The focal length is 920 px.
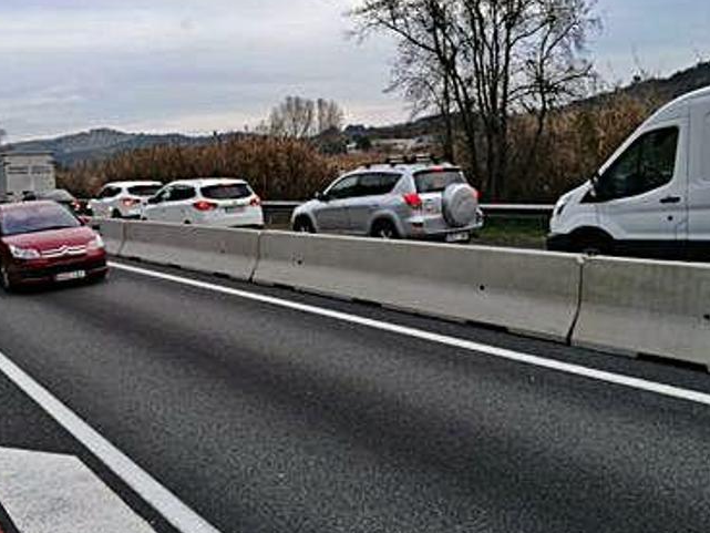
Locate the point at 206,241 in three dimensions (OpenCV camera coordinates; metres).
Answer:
(-2.72, -0.47, 16.79)

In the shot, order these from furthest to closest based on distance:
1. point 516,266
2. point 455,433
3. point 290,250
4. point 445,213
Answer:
1. point 445,213
2. point 290,250
3. point 516,266
4. point 455,433

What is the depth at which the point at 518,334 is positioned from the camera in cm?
903

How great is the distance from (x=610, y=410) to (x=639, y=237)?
5.08 meters

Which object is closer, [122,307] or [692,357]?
[692,357]

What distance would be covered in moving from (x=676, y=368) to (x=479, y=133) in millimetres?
26919

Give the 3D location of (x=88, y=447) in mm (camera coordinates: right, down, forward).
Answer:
(-1790, 1212, 6104)

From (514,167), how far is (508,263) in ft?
77.1

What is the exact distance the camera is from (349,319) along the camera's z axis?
1044cm

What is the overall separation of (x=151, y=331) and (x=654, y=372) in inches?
223

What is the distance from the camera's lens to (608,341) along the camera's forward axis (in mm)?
8103

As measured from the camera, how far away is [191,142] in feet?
156

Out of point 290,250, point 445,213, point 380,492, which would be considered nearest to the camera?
point 380,492

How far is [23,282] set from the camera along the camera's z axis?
1473 cm

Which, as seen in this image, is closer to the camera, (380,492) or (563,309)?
(380,492)

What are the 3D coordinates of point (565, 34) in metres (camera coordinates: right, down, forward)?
(7.08, -7.80, 31.38)

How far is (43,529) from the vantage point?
15.4 ft

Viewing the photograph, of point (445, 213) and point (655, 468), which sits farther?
point (445, 213)

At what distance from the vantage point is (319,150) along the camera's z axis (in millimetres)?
39134

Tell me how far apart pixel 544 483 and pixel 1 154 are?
130ft

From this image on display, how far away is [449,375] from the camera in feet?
24.9

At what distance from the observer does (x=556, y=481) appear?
5.15 meters

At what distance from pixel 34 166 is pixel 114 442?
36.6m
